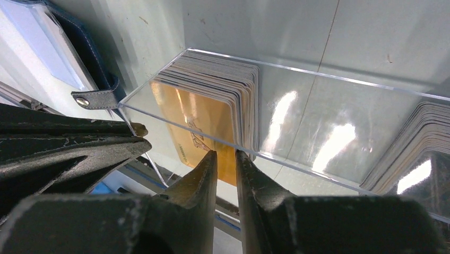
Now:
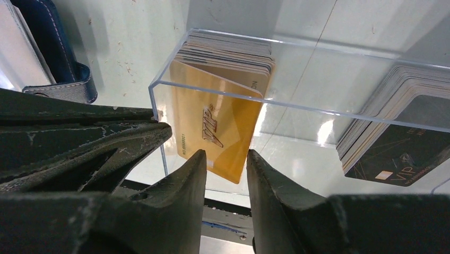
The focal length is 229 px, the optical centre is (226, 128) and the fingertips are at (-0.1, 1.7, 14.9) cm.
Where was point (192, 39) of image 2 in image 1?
[180, 60]
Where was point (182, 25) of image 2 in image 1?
[182, 45]
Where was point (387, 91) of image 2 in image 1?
[405, 134]
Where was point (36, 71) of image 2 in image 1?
[85, 78]
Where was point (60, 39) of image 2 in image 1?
[95, 55]
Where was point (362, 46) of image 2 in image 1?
[376, 74]
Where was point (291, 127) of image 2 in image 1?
[305, 155]
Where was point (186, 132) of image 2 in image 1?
[181, 141]
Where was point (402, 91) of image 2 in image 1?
[415, 140]
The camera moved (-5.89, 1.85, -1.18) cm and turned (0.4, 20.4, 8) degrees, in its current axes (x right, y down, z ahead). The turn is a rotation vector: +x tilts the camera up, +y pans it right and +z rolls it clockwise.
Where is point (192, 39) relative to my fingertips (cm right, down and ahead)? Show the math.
In image 1: (180, 60)
Lens distortion: small
With the camera's turn undone = (180, 60) rotated by (-0.4, -20.4, -8) degrees = (74, 65)
Parallax in x = 74 - 192 = -118 px
Pixels from centre = 74 - 226 = -152 px
Depth = (focal length * move right - pixels from centre * move ahead) / parallax = (229 * (-5.89) - (-152) * (-1.18)) / (-118) = (-1348.81 - 179.36) / (-118) = -1528.17 / (-118) = 13.0 cm
Right of the camera = (x - centre x) * depth / focal length = (192 - 226) * 13.0 / 229 = -1.9 cm
Down from the camera = (y - centre y) * depth / focal length = (39 - 128) * 13.0 / 229 = -5.1 cm
Offset = (right, down, depth) - fingertips = (-1.9, -5.1, 13.0) - (-0.1, 1.7, 14.9) = (-1.8, -6.8, -1.9) cm
Would the fingertips close on that exact spot? no
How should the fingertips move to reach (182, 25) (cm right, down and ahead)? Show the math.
In image 1: (182, 45)
Lens distortion: small
With the camera's turn undone = (182, 45) rotated by (-0.4, -20.4, -8) degrees = (74, 48)
Parallax in x = 74 - 182 = -108 px
Pixels from centre = 74 - 226 = -152 px
Depth = (focal length * move right - pixels from centre * move ahead) / parallax = (229 * (-5.89) - (-152) * (-1.18)) / (-108) = (-1348.81 - 179.36) / (-108) = -1528.17 / (-108) = 14.1 cm
Right of the camera = (x - centre x) * depth / focal length = (182 - 226) * 14.1 / 229 = -2.7 cm
Down from the camera = (y - centre y) * depth / focal length = (25 - 128) * 14.1 / 229 = -6.3 cm
Offset = (right, down, depth) - fingertips = (-2.7, -6.3, 14.1) - (-0.1, 1.7, 14.9) = (-2.6, -8.0, -0.8) cm
Would the fingertips close on that exact spot? no
